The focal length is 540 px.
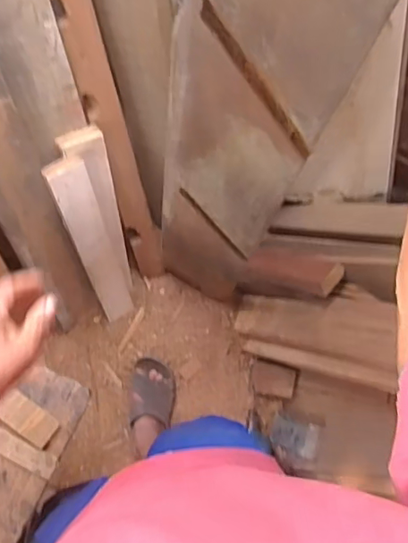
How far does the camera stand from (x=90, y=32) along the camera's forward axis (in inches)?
34.82

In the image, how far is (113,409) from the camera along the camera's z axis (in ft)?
4.43

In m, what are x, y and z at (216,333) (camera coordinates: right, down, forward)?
(0.029, 0.164, 1.386)

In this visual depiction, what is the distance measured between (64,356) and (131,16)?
2.596 feet

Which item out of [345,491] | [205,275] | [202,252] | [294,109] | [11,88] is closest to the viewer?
[345,491]

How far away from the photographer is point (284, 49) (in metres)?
0.56

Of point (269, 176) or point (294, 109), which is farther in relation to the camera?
point (269, 176)

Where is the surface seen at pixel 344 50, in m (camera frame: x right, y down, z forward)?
(0.128, -0.202, 0.526)

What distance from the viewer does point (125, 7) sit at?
89.5cm

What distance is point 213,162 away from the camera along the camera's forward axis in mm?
793

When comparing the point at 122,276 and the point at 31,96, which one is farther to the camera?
the point at 122,276

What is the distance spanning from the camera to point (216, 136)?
0.74 meters

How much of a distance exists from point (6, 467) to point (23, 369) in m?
0.35

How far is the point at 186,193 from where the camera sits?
936mm

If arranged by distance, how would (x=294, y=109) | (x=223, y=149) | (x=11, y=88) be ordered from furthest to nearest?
(x=11, y=88)
(x=223, y=149)
(x=294, y=109)

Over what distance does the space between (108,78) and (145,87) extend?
0.335 feet

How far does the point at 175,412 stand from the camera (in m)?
1.37

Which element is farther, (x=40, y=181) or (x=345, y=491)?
(x=40, y=181)

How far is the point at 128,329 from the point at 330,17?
0.97 m

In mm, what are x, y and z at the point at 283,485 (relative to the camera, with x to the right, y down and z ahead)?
(57, 156, 383)

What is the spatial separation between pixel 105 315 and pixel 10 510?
0.61m

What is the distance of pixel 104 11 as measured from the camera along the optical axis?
917mm

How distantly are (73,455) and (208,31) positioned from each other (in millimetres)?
1095
